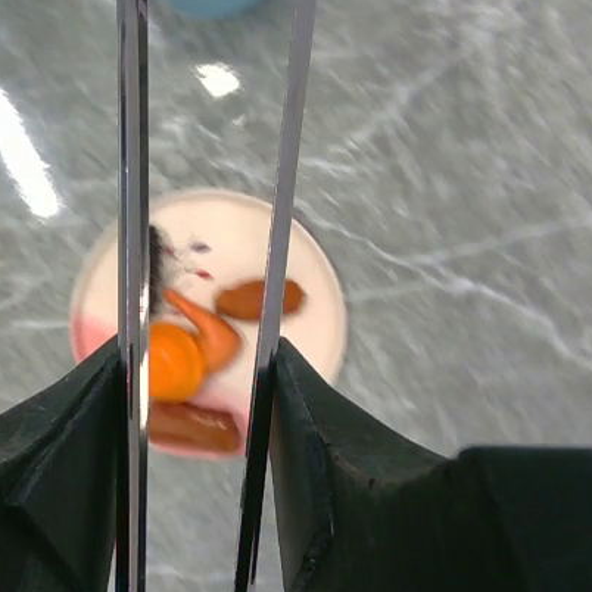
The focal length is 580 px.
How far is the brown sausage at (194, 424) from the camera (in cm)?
45.3
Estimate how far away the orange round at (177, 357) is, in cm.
43.5
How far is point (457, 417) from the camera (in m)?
0.464
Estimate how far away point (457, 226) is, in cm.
44.4
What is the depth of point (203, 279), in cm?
44.3
